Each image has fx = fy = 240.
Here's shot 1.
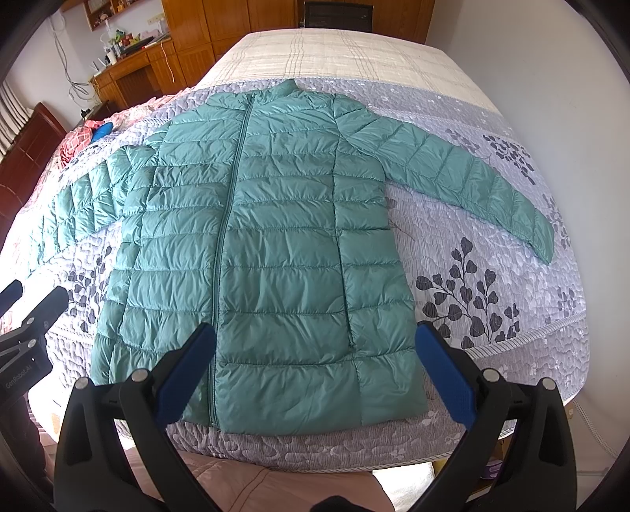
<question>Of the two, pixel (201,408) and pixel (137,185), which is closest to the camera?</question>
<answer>pixel (201,408)</answer>
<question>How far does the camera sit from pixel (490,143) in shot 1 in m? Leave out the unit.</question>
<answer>0.400</answer>
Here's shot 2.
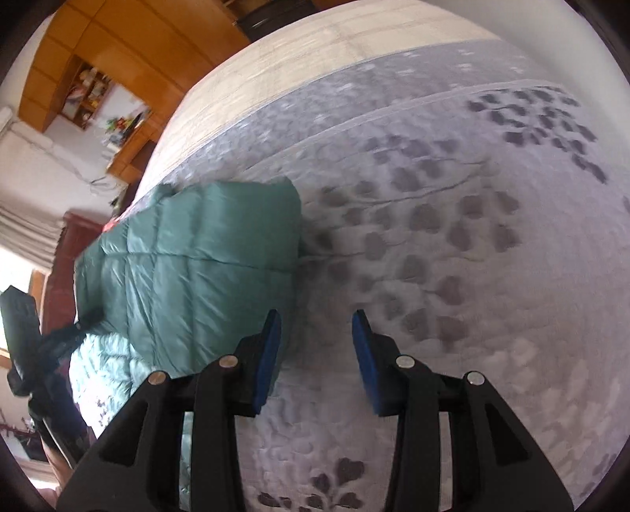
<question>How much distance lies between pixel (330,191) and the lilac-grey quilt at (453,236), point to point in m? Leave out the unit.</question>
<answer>0.108</answer>
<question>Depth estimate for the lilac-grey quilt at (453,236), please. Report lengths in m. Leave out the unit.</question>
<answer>0.143</answer>
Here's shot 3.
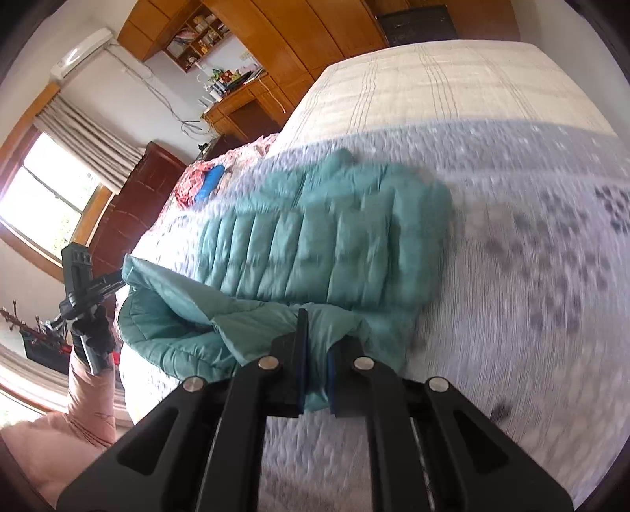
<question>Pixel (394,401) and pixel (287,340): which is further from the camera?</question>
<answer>pixel (287,340)</answer>
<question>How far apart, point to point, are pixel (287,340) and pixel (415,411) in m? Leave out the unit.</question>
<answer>0.059</answer>
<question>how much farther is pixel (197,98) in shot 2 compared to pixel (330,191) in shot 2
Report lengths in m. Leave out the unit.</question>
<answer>0.384</answer>
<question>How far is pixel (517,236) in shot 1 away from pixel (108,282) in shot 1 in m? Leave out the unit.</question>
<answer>0.681</answer>
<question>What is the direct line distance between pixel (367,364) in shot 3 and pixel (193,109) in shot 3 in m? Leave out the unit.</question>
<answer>3.200</answer>
